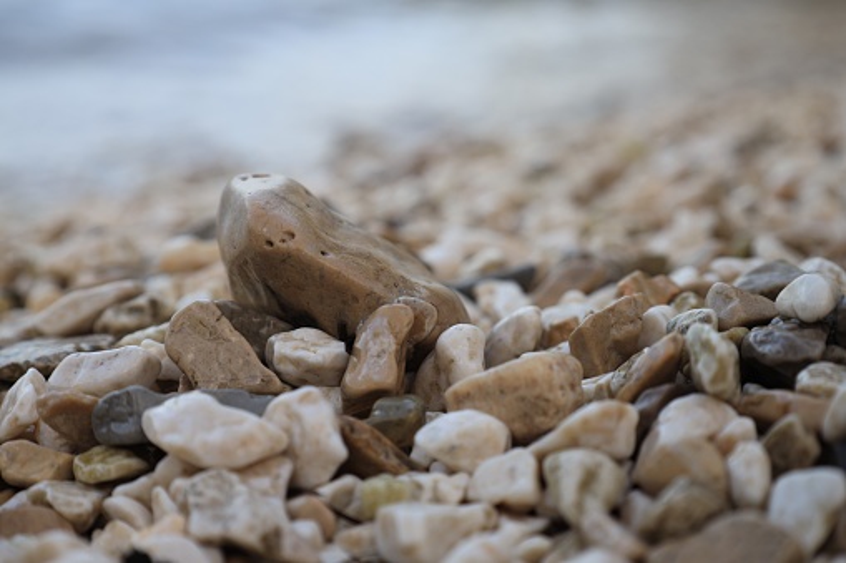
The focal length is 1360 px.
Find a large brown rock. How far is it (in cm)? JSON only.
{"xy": [314, 261], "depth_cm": 37.1}
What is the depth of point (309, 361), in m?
0.360
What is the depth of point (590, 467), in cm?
31.3
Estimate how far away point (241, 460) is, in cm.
32.2
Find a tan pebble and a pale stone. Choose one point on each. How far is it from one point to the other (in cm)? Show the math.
Tan pebble: at (524, 392), depth ≈ 34.0 cm
Pale stone: at (211, 432), depth ≈ 32.4 cm
Offset across the image ≈ 7.6 cm
Depth offset = 34.0 - 32.4 = 1.6 cm
Total distance = √(offset across the image² + depth offset²) = √(7.6² + 1.6²) = 7.8 cm
